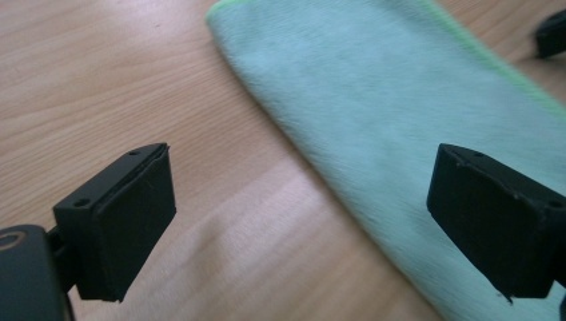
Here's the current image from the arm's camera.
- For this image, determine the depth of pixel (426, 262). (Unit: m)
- 0.115 meters
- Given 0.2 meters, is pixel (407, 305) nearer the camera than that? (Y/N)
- Y
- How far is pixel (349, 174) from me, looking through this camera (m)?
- 0.131 meters
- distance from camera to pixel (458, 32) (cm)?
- 17.4 centimeters
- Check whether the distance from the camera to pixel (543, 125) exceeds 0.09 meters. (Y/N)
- Y
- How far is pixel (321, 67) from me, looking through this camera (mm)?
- 158 millimeters
